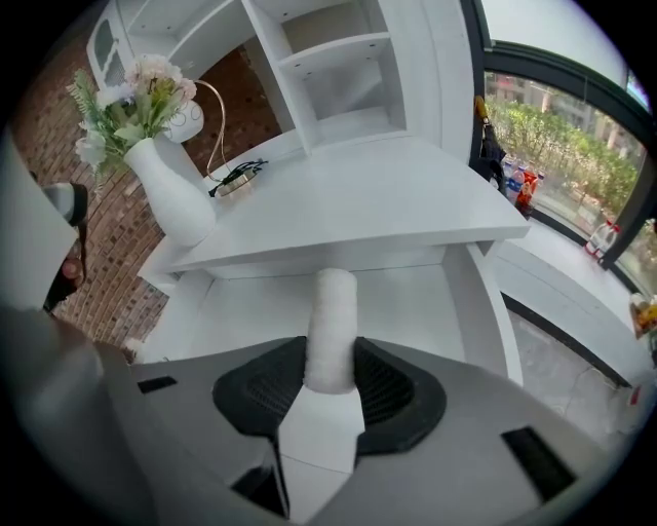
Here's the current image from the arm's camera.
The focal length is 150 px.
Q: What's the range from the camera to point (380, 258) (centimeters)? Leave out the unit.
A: 22.7
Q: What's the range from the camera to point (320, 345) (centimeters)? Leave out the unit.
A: 10.1
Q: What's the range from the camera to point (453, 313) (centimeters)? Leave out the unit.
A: 17.1
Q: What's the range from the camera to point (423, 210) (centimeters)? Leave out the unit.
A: 12.6
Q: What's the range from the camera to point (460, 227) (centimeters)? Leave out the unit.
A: 10.3
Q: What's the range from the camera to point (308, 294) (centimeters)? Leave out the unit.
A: 25.6
